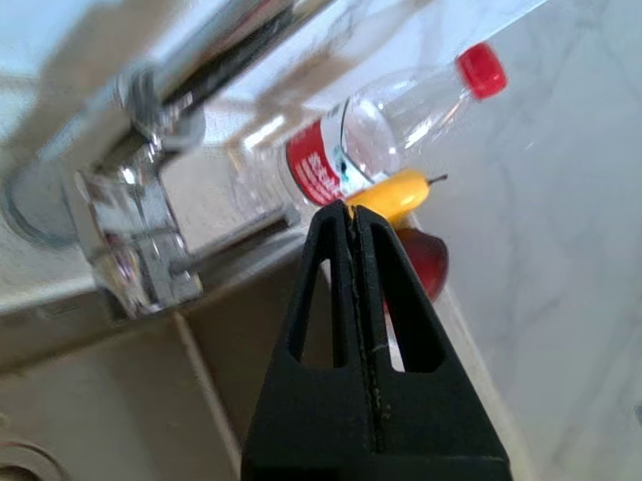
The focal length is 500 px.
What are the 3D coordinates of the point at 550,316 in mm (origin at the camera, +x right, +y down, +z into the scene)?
(227, 75, 498)

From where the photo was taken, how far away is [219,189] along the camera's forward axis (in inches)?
15.34

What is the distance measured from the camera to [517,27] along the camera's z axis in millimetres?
472

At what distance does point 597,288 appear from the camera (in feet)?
1.548

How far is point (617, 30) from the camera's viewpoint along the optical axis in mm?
430

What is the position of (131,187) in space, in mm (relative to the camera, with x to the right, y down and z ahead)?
(-88, -25, 226)

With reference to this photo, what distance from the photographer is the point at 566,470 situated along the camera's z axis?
1.696ft

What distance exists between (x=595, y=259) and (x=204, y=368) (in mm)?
467

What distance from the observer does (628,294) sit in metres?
0.459

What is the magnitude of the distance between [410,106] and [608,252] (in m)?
0.263

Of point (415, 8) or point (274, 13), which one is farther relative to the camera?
point (415, 8)

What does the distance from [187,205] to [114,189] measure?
135 millimetres

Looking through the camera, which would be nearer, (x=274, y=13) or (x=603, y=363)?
(x=274, y=13)

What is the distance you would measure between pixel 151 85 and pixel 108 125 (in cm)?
2.8

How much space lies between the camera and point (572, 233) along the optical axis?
1.557 feet

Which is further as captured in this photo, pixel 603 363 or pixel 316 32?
pixel 603 363

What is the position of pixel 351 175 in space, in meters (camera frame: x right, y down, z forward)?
(0.021, -0.045, 0.346)

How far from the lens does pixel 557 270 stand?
0.487m

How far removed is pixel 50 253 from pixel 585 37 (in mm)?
462

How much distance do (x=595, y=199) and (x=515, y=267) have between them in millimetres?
98

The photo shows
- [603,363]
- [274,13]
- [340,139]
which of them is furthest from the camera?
[603,363]

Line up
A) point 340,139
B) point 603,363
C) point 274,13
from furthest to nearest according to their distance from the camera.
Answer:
1. point 603,363
2. point 340,139
3. point 274,13

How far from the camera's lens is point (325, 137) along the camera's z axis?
0.344 metres
